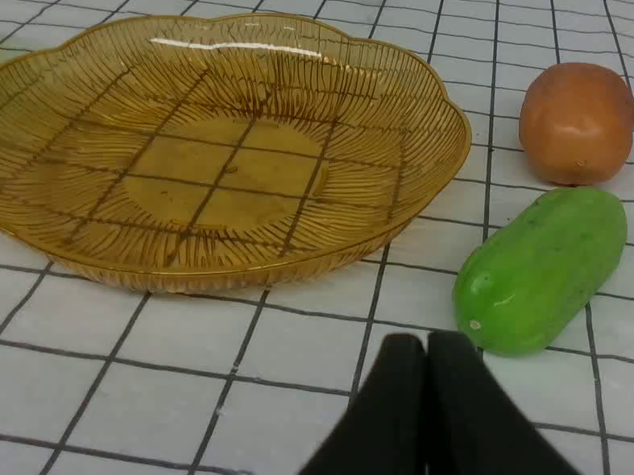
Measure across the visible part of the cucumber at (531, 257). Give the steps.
Real size ≈ 4.7 cm
Endpoints: (500, 229), (584, 305)
Size in the image = √((584 - 500)² + (305 - 229)²) = 113 px
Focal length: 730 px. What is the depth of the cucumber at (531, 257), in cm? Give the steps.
Distance from the camera = focal length · real size / size in the image = 730 · 4.7 / 113 = 30.4 cm
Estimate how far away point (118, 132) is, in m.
0.41
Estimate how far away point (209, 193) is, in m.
0.38
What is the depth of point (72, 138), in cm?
40.3
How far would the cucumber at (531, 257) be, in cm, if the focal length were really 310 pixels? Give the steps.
Distance from the camera = focal length · real size / size in the image = 310 · 4.7 / 113 = 12.9 cm
